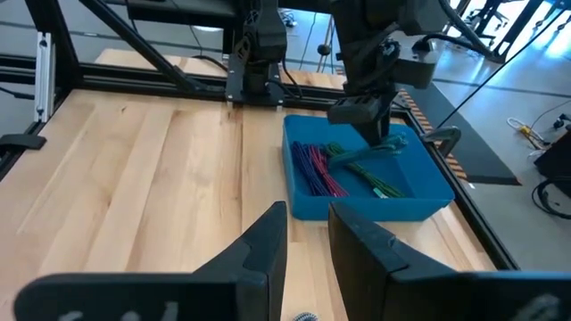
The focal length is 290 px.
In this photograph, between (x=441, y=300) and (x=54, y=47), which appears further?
(x=54, y=47)

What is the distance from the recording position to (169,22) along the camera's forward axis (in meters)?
0.832

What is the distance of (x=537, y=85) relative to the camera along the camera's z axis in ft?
11.187

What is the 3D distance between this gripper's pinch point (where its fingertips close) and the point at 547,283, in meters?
0.077

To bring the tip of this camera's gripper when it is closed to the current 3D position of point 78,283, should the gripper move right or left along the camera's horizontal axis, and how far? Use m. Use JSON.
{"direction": "left", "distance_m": 0.036}

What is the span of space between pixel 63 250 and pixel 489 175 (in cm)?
239.7

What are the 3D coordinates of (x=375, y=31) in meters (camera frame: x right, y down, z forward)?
(0.107, -0.153, 0.334)

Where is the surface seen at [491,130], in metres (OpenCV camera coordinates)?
(1.791, -0.277, 2.468)

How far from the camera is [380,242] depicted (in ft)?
0.238

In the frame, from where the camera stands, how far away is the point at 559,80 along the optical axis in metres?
3.641

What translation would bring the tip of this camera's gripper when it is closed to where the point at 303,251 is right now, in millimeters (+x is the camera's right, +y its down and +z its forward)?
(18, 107, 298)

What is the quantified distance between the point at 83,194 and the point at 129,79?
296 mm

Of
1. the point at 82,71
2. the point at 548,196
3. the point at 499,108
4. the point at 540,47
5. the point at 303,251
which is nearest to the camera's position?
the point at 303,251

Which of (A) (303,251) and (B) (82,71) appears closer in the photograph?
(A) (303,251)

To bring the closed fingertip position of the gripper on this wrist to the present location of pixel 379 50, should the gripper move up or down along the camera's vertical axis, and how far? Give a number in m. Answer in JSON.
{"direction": "up", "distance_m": 0.158}

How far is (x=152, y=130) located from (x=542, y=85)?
452.3 cm

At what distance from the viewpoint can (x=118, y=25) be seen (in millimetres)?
496

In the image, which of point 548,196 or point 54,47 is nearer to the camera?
point 54,47

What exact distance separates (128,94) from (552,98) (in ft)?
14.050

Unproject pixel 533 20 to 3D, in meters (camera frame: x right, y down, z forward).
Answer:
(3.251, -1.859, 3.732)

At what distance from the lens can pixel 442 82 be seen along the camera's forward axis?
117.58 inches

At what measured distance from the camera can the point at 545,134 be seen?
102.11 inches

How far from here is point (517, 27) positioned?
3.515 metres

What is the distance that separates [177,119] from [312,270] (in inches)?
14.67

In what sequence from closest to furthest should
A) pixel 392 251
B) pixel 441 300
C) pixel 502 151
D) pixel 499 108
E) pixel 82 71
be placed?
pixel 441 300, pixel 392 251, pixel 82 71, pixel 502 151, pixel 499 108

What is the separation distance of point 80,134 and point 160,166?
155 mm

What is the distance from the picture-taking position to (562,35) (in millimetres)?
4513
